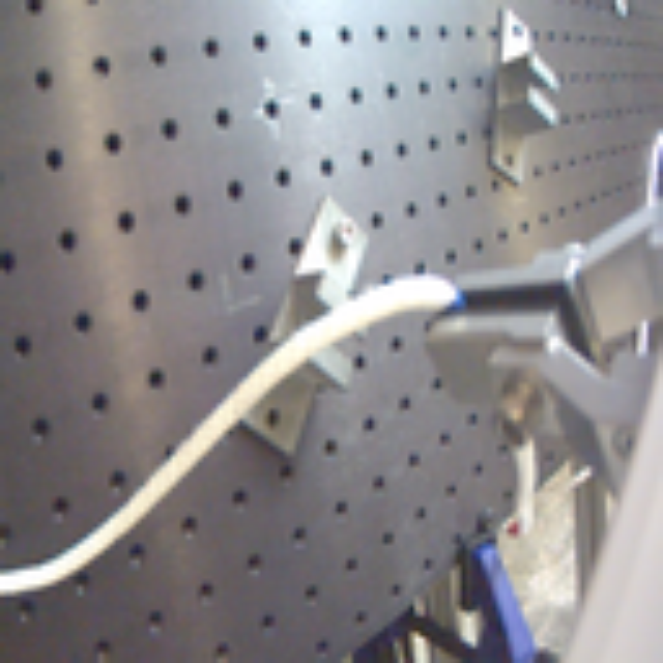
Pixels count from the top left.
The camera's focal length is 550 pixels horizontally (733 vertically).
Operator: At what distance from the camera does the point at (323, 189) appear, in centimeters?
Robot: 25.6
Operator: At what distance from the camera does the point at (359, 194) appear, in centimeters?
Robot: 26.8
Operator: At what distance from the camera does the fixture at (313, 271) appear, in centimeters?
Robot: 23.1
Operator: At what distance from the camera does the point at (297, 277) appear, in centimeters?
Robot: 24.2
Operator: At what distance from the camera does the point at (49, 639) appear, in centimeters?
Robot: 18.4
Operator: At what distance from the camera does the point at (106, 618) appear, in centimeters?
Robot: 19.8
